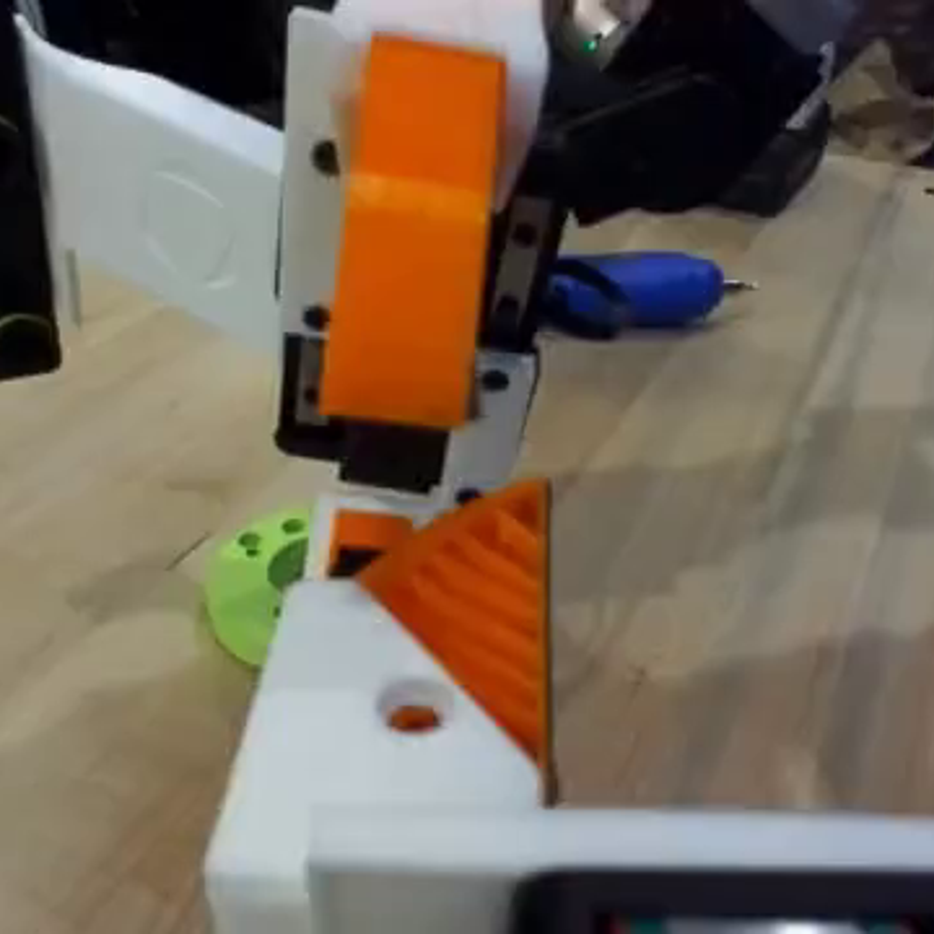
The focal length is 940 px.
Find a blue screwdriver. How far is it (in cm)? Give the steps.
Position in the image: (621, 289)
Edge pixels: (648, 253), (654, 328)
Size in the image = sqrt((654 - 648)**2 + (328 - 253)**2) = 75 px
True size ~ 4.7 cm
Distance = focal length * true size / size in the image = 940 * 4.7 / 75 = 58.9 cm
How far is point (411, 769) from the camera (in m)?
0.12
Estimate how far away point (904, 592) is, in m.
0.42
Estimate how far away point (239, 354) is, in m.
0.58
